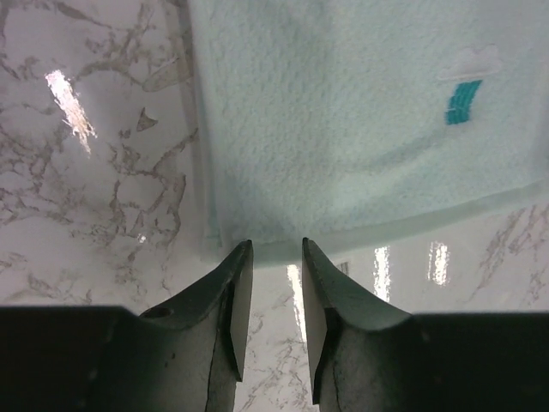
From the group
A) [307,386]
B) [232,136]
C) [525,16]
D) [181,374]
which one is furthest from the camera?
[307,386]

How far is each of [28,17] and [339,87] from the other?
10.7 cm

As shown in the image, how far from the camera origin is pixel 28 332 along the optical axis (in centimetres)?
3.3

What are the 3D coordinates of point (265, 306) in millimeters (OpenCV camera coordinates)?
(-7, 54, 182)

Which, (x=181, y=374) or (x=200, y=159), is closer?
(x=181, y=374)

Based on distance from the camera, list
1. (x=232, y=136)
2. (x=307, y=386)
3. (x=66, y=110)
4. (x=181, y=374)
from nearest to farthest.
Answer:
1. (x=181, y=374)
2. (x=66, y=110)
3. (x=232, y=136)
4. (x=307, y=386)

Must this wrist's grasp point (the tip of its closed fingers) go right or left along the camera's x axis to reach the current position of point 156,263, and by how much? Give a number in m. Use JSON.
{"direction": "left", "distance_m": 0.052}

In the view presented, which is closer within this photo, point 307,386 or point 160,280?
point 160,280

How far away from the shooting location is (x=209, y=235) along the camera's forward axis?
151 mm

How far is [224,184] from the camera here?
0.463 feet

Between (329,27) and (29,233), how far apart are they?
137mm

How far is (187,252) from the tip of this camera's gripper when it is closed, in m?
0.040

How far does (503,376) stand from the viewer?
0.030m

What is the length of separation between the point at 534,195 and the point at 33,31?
0.876 feet

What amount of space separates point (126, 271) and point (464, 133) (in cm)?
17.8

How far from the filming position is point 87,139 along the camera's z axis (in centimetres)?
11.7

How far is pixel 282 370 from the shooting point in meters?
0.211

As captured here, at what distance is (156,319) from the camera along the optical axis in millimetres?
67

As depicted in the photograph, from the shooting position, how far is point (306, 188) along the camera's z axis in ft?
0.509

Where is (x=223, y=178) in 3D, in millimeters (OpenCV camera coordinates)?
(-23, -12, 140)

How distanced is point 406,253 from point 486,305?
119mm

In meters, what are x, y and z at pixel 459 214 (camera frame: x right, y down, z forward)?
(0.107, 0.004, 0.199)

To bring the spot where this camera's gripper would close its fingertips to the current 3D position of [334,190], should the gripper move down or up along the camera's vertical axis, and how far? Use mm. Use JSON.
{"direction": "up", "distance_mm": 26}

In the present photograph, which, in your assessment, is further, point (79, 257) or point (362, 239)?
point (362, 239)

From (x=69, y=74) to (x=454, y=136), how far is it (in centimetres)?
17.0

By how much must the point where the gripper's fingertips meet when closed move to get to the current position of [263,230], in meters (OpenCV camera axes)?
(-0.006, -0.008, 0.009)

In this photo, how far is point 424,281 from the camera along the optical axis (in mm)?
221
